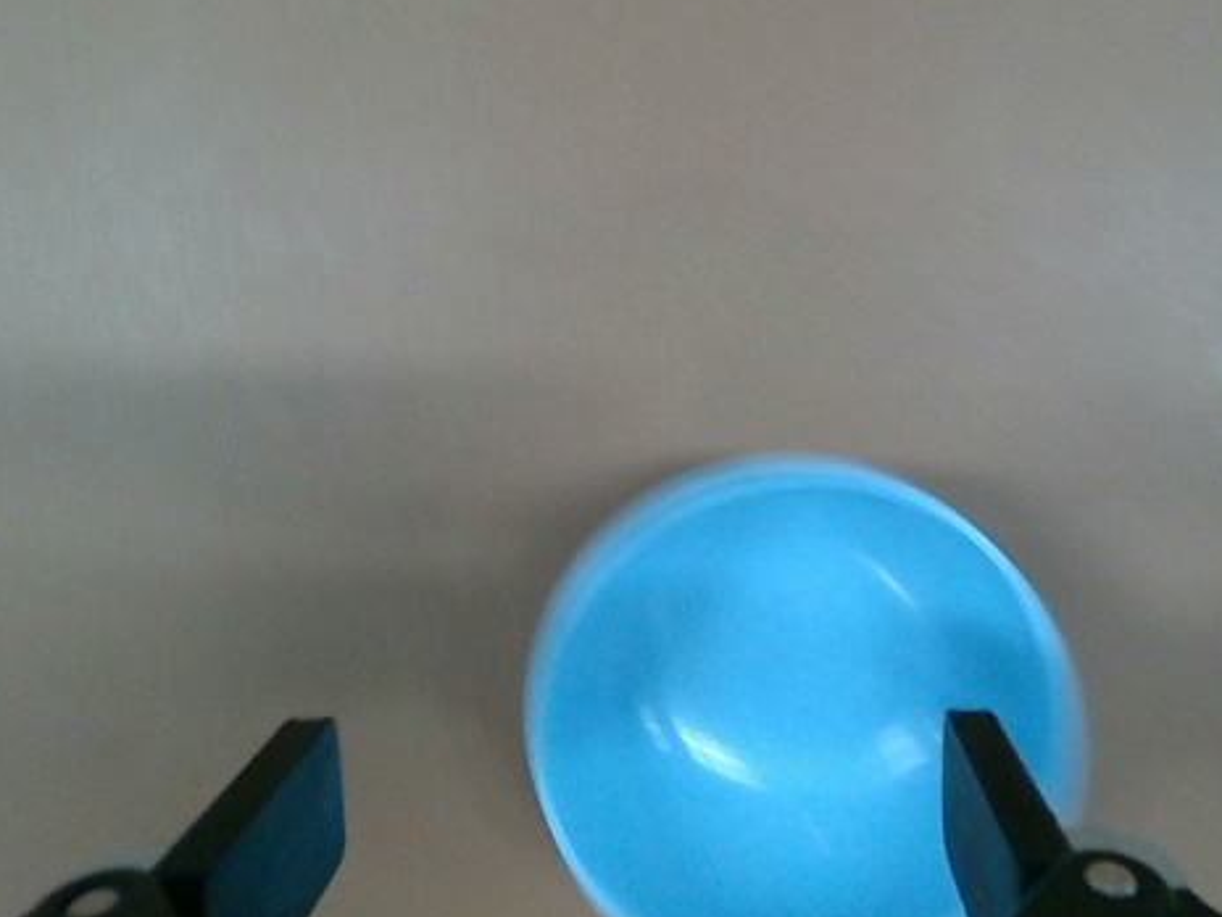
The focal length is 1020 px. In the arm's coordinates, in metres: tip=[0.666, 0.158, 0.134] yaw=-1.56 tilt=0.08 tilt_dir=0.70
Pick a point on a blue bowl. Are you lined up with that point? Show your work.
Blue bowl: at (759, 646)
Going straight down, the gripper lands at: (699, 558)
Error right in the image ≈ 0.017 m
Error up in the image ≈ -0.029 m
Image right, in the arm's axes = (cos(yaw), sin(yaw)) = (cos(-1.56), sin(-1.56)) = (0.011, -1.000)
Image up, in the arm's axes = (-sin(yaw), cos(yaw)) = (1.000, 0.011)
Move = error right × image right + error up × image up = 0.017 × (0.011, -1.000) + (-0.029) × (1.000, 0.011) = (-0.029, -0.017) m
Target = tip + move = (0.666, 0.158) + (-0.029, -0.017) = (0.637, 0.141) m
Length of the move = √((-0.029)² + (-0.017)²) = 0.034 m
Lined up (within 0.02 m)? 0.034 ≥ 0.02, so no
